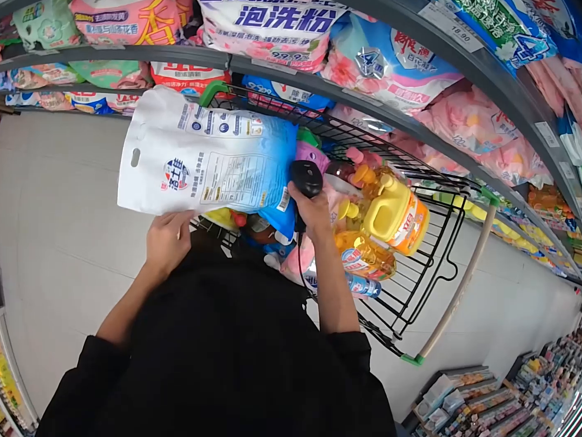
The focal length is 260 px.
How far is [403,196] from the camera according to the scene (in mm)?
571

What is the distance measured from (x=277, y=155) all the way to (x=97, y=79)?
707mm

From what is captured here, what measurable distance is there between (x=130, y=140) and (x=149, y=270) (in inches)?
10.35

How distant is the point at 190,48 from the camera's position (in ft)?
1.482

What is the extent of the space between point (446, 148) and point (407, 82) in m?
0.343

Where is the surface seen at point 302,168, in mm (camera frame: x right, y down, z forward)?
(26, -104, 528)

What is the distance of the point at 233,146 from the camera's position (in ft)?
1.728

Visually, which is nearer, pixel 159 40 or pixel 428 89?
pixel 159 40

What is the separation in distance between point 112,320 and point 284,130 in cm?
54.8

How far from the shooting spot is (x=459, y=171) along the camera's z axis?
774 mm

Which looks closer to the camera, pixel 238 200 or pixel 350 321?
pixel 350 321

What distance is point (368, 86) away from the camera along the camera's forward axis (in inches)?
17.76

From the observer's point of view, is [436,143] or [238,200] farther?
[436,143]

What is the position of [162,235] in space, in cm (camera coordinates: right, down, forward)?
(-21.8, 2.8, 39.2)

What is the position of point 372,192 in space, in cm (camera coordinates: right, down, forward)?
(22.1, -7.1, 66.1)

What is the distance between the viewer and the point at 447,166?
30.35 inches

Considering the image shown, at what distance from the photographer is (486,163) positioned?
592 mm

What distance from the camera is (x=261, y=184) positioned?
510 millimetres

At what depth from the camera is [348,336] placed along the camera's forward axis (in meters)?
0.396

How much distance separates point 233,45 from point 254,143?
0.714ft

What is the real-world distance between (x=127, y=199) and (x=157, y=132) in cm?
15.2

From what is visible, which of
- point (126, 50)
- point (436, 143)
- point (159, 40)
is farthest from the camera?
point (436, 143)

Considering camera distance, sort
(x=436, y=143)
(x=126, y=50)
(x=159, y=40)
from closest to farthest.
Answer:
(x=159, y=40)
(x=126, y=50)
(x=436, y=143)
